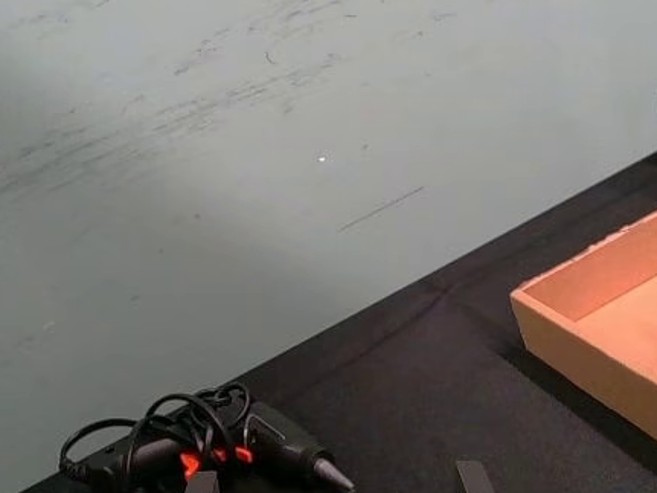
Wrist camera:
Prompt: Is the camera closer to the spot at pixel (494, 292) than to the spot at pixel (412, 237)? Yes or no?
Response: yes

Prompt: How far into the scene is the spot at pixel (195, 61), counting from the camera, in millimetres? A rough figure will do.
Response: 612 millimetres

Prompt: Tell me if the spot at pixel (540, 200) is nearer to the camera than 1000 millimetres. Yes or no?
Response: yes

